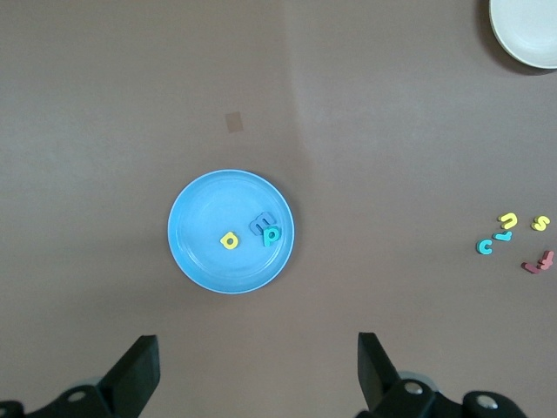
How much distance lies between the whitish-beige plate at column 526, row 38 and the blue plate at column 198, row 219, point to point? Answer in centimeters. Straight line: 58.2 cm.
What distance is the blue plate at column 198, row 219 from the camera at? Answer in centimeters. 54.3 cm or so.
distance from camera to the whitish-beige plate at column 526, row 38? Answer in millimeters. About 515 mm from the camera.
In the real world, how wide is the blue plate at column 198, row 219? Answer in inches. It's about 7.8 in across.
